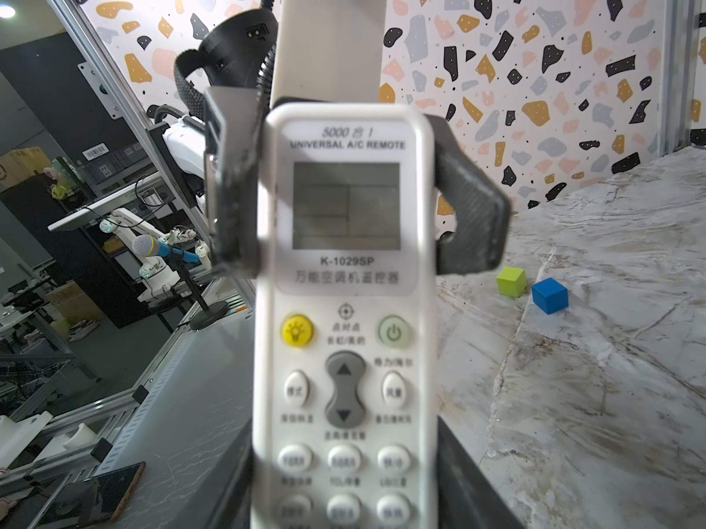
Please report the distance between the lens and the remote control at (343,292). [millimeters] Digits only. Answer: 79
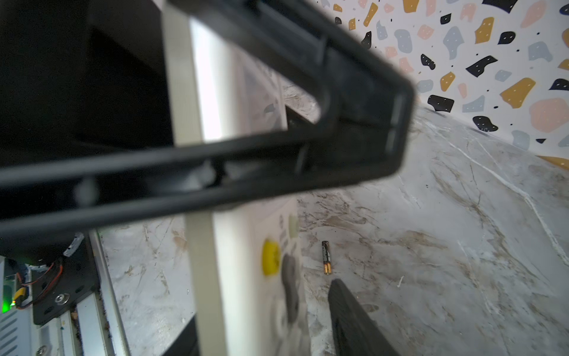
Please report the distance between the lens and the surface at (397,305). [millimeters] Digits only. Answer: 257
